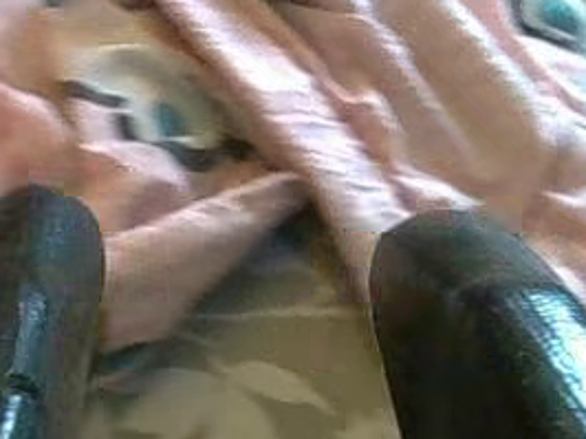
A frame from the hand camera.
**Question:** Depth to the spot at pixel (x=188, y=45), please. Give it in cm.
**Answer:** The depth is 39.8 centimetres.

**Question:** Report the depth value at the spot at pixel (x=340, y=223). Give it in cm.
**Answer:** About 35.8 centimetres from the camera.

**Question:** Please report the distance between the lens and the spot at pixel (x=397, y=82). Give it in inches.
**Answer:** Roughly 16.5 inches.

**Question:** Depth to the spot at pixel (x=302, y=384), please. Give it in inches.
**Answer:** 14.5 inches or so.

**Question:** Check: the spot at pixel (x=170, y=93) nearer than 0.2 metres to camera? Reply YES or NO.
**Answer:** NO

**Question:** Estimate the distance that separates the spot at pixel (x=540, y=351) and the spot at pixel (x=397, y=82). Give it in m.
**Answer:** Around 0.359 metres.

